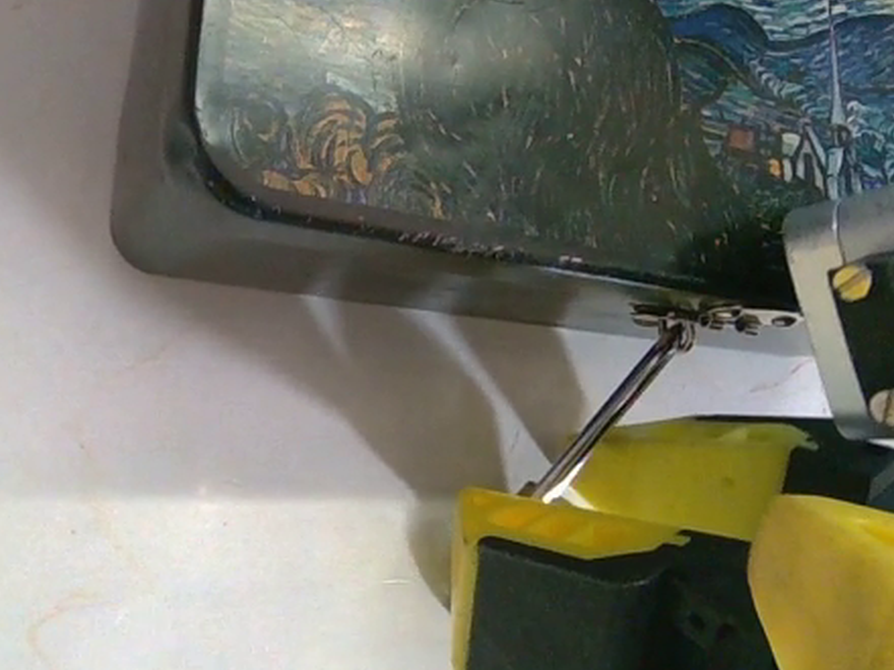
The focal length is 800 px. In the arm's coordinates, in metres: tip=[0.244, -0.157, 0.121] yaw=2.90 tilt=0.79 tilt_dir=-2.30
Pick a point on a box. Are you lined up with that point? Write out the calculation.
Box: pixel (511, 37)
Going straight down, the gripper lands at: (162, 475)
Offset right in the picture ≈ 0.038 m
Offset up in the picture ≈ 0.076 m
Picture right, in the arm's axes = (cos(yaw), sin(yaw)) = (cos(2.90), sin(2.90)) = (-0.971, 0.239)
Picture up, in the arm's axes = (-sin(yaw), cos(yaw)) = (-0.239, -0.971)
Move = offset right * picture right + offset up * picture up = 0.038 * (-0.971, 0.239) + 0.076 * (-0.239, -0.971) = (-0.055, -0.065) m
Target = tip + move = (0.244, -0.157) + (-0.055, -0.065) = (0.189, -0.222) m
Length of the move = sqrt((-0.055)^2 + (-0.065)^2) = 0.085 m
Lined up (within 0.02 m)? 0.085 >= 0.02, so no
